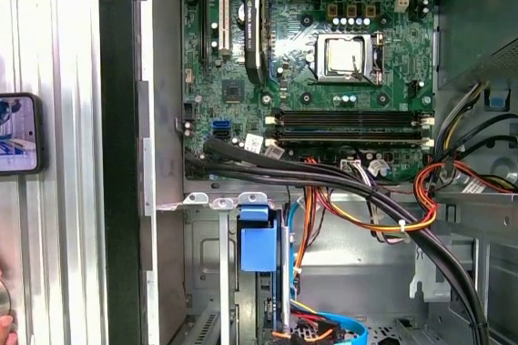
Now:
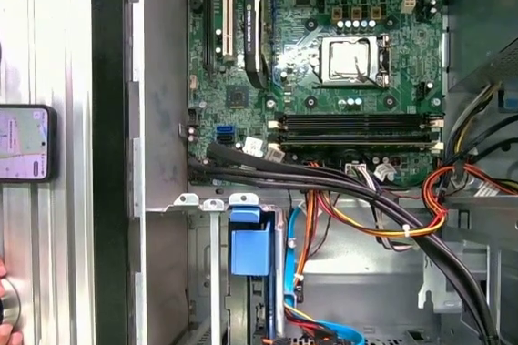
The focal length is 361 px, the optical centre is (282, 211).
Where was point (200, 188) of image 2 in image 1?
[196, 183]
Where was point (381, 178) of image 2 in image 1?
[375, 174]
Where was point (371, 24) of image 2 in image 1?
[366, 22]
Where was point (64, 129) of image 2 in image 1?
[52, 119]
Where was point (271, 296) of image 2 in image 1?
[277, 290]
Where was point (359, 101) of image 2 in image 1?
[353, 98]
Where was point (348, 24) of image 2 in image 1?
[343, 21]
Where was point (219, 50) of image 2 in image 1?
[215, 44]
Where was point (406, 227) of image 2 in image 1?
[402, 222]
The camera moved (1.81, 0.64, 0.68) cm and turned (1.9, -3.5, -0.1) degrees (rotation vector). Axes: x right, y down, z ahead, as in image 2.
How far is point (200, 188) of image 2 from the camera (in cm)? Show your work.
In image 1: (196, 183)
Lens distortion: small
Without the rotation = (196, 183) rotated by (-1.9, 3.5, 0.1) degrees = (219, 195)
Disparity in x = 219 - 200 = 19 px
Pixels from centre = 219 - 282 = -63 px
Depth = (focal length × move right - pixels from centre × move ahead) / disparity = (361 × 1.81 - (-63) × 0.68) / 19 = (653.41 - (-42.84)) / 19 = 696.25 / 19 = 36.6 cm
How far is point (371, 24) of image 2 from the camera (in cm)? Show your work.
In image 1: (366, 22)
Lens distortion: small
Without the rotation = (366, 22) rotated by (-1.9, 3.5, 0.1) degrees = (388, 34)
Disparity in x = 388 - 371 = 17 px
Pixels from centre = 388 - 282 = 106 px
Depth = (focal length × move right - pixels from centre × move ahead) / disparity = (361 × 1.81 - 106 × 0.68) / 17 = (653.41 - 72.08) / 17 = 581.33 / 17 = 34.2 cm
